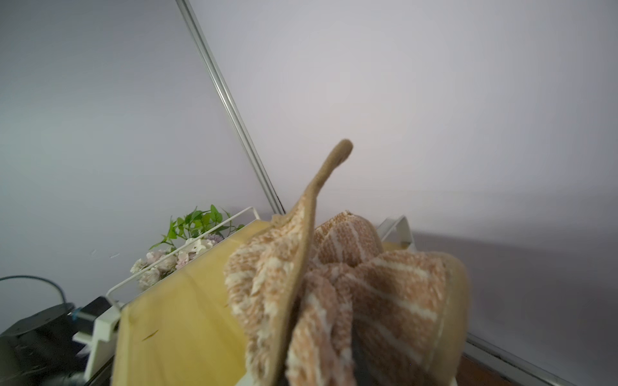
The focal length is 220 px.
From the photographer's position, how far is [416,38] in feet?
0.825

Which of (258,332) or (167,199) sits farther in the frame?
(167,199)

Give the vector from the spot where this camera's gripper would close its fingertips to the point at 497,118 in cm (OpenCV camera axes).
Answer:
(19.4, -12.3, 13.2)

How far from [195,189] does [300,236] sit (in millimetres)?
729

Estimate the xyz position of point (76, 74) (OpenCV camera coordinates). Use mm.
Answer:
(-604, -280, 552)

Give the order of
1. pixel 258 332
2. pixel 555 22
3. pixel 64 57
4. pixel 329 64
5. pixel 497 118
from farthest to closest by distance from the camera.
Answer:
pixel 64 57
pixel 329 64
pixel 497 118
pixel 555 22
pixel 258 332

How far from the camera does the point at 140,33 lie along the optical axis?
611 mm

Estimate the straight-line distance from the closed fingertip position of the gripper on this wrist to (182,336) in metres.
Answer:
0.149

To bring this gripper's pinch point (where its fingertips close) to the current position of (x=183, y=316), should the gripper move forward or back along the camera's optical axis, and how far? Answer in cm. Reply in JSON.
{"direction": "forward", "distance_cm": 10.8}

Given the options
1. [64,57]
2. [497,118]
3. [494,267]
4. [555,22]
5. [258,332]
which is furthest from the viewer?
[64,57]

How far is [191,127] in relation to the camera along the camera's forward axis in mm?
692

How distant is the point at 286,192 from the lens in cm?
70.4

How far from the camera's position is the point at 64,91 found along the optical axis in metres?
0.544

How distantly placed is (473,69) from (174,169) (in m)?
0.751

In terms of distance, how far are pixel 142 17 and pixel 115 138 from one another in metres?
0.328

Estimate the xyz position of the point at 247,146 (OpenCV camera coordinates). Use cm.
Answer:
(-22.7, -14.8, 75.4)

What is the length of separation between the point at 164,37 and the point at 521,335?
102.0 cm

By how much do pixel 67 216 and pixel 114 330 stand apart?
19.87 inches

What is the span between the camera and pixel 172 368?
6.00 inches

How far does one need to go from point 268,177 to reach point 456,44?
2.082 ft

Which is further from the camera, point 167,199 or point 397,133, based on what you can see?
point 167,199

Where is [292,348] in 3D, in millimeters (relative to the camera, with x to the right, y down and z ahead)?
(-6, 43, 63)

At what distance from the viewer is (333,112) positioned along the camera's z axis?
399mm

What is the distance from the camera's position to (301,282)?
80 millimetres

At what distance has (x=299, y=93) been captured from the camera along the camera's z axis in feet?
1.470

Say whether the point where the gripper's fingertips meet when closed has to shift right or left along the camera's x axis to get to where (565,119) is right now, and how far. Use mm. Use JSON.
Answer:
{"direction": "right", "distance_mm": 225}

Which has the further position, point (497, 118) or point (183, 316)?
point (497, 118)
